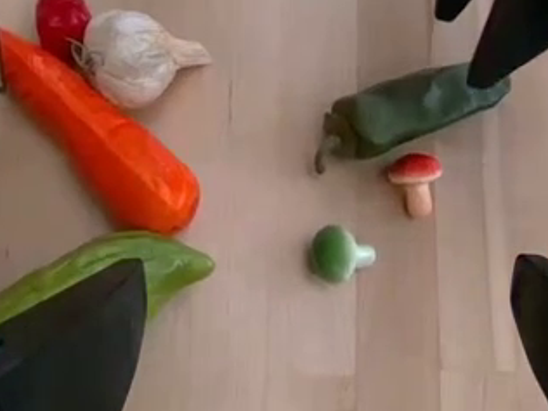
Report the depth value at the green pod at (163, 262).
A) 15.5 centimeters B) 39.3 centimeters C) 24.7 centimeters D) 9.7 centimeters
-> C) 24.7 centimeters
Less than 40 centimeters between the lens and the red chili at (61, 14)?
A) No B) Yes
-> B) Yes
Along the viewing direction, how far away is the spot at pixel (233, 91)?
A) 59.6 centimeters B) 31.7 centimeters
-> B) 31.7 centimeters
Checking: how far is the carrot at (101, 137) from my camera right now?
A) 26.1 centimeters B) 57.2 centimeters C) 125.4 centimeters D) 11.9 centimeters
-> A) 26.1 centimeters
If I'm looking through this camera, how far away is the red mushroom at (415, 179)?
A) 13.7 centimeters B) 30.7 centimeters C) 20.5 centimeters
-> B) 30.7 centimeters
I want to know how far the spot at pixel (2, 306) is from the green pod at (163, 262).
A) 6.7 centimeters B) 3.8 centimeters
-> A) 6.7 centimeters
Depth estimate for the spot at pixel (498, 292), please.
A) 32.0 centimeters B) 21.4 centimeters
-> A) 32.0 centimeters
